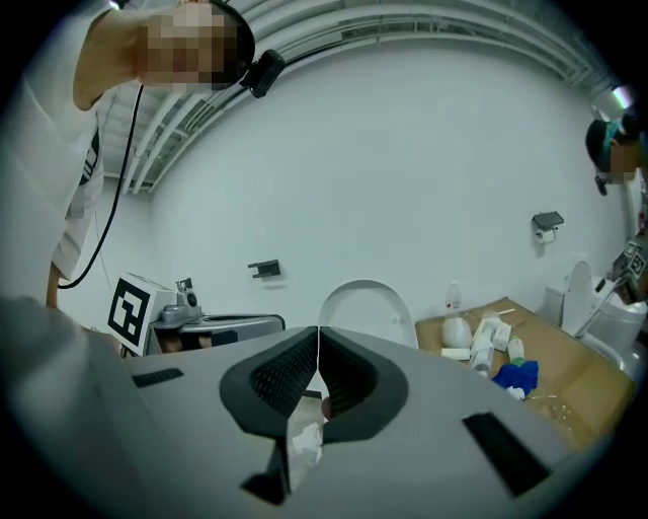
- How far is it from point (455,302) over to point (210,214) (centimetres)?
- approximately 167.2 cm
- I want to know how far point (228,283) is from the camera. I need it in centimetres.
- approximately 106.1 cm
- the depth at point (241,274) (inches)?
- approximately 39.7 in
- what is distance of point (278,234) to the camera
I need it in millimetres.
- approximately 883 mm
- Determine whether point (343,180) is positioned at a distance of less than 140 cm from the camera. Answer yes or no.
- yes
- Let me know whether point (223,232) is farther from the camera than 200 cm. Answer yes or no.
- no
